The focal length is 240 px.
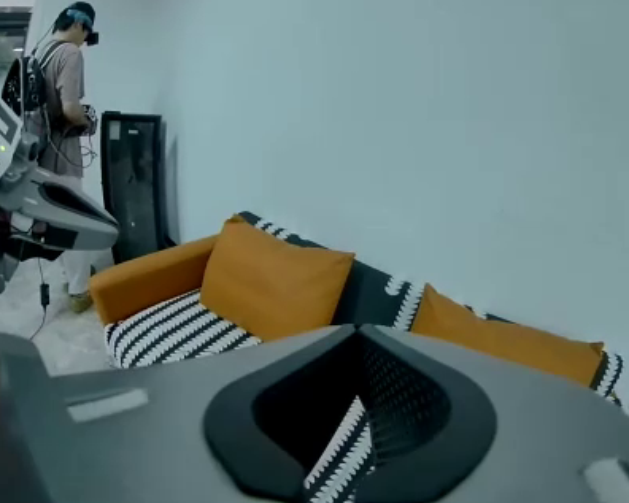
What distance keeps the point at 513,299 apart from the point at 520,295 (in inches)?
0.76

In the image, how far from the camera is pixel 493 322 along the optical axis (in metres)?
0.442

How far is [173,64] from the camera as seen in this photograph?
123.3cm

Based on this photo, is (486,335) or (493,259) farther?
(493,259)

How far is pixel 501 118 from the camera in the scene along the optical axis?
40.0cm

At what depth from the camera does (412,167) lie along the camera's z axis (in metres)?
0.579

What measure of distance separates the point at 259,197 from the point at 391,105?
638 mm

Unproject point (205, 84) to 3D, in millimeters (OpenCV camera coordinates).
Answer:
(-599, -830, 1051)

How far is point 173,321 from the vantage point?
2.737ft

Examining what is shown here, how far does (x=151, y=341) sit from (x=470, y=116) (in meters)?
1.150

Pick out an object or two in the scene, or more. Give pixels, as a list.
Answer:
- bystander (64, 78)

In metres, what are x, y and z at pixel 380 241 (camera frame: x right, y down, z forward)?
(0.198, -0.027, 0.710)

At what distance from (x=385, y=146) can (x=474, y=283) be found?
1.501 feet

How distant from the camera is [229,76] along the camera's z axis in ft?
3.035

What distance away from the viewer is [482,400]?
0.051m

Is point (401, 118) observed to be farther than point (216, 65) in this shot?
No

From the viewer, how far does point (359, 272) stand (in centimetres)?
73.3

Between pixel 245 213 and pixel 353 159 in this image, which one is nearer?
pixel 353 159
